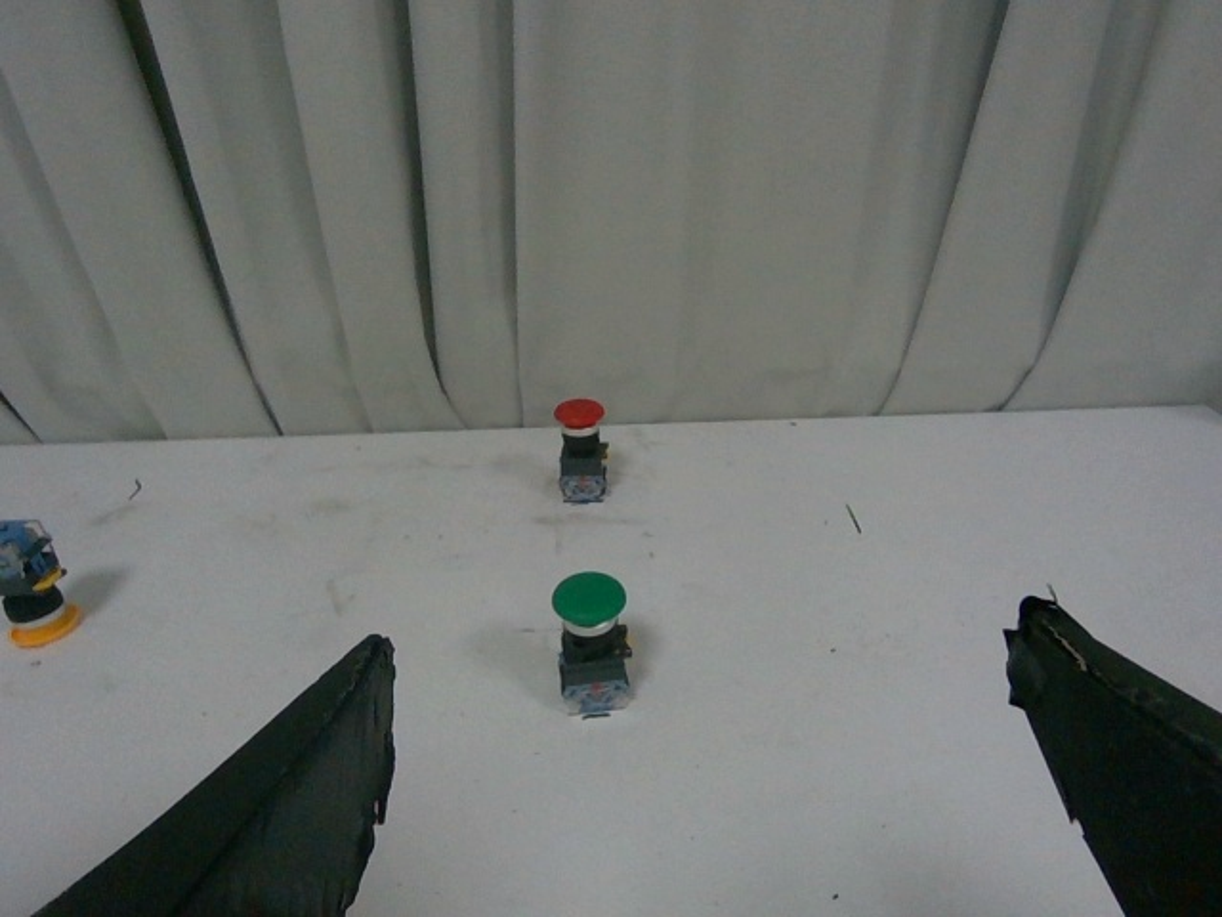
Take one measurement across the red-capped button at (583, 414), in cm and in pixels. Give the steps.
True size ≈ 3.7 cm
Edge pixels: (554, 414), (604, 414)
Apparent size = 604 − 554 = 50 px
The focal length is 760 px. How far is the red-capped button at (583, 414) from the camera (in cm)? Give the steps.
Depth = focal length × true size ÷ apparent size = 760 × 3.7 ÷ 50 = 56.2 cm
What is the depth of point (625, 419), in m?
0.704
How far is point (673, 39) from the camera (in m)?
0.521
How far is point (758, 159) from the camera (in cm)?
57.0
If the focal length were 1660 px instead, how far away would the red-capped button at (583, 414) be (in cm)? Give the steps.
Depth = focal length × true size ÷ apparent size = 1660 × 3.7 ÷ 50 = 122.8 cm
